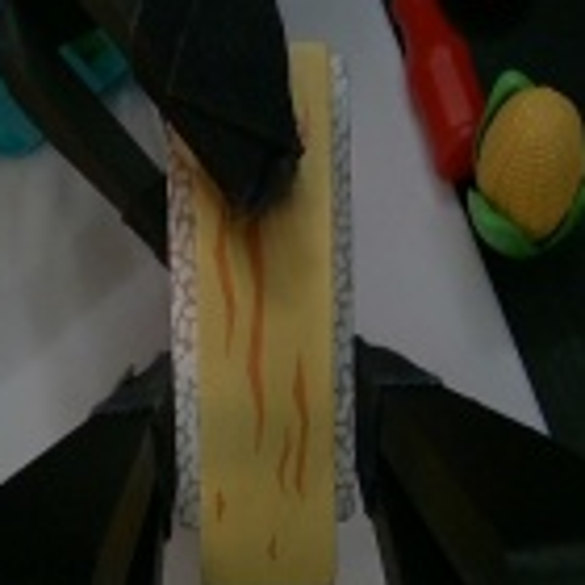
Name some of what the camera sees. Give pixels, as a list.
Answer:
- sushi [269, 365]

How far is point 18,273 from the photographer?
1.193 ft

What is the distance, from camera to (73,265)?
1.165 feet

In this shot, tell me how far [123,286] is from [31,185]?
0.084 m

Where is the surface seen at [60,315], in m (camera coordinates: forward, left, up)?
(0.350, 0.127, -0.009)

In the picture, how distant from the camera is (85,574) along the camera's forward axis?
71 millimetres

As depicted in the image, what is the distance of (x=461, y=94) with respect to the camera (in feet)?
0.973

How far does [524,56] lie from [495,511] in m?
0.274

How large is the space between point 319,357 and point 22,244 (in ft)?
0.978

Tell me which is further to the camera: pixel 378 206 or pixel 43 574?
pixel 378 206

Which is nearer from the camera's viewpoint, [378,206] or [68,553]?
[68,553]

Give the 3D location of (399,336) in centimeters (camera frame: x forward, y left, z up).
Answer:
(30.0, -4.7, -1.5)

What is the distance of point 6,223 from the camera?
0.374 m

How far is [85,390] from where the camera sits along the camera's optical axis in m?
0.335

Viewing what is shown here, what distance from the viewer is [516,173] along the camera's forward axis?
264mm

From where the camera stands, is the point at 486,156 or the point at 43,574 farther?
the point at 486,156

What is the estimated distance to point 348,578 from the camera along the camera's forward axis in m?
0.283
